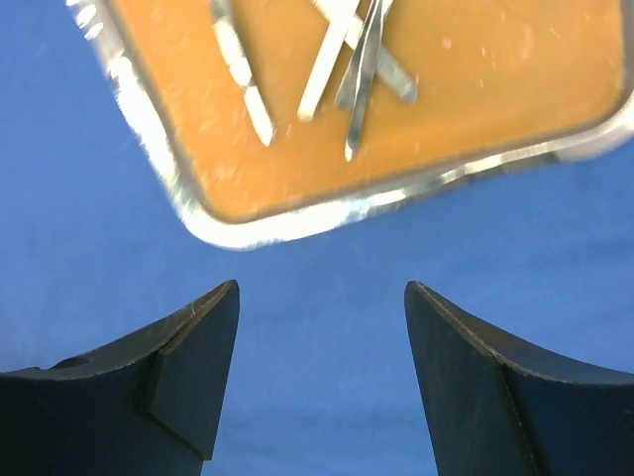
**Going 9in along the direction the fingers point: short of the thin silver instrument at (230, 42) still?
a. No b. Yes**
a.

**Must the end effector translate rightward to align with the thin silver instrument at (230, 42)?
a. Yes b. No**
b.

